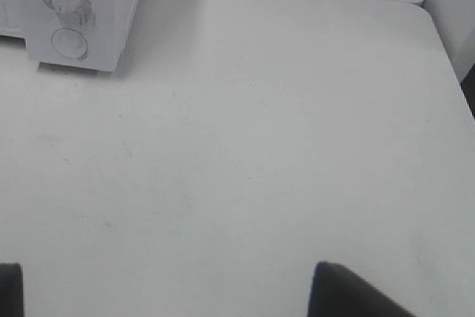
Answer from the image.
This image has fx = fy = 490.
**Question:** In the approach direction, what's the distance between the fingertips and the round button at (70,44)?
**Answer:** The round button at (70,44) is 408 millimeters ahead.

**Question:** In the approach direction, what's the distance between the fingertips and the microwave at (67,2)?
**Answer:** The microwave at (67,2) is 365 millimeters ahead.

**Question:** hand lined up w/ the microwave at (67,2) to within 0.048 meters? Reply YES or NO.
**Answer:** NO

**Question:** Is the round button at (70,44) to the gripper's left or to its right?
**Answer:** From what I can see, left.

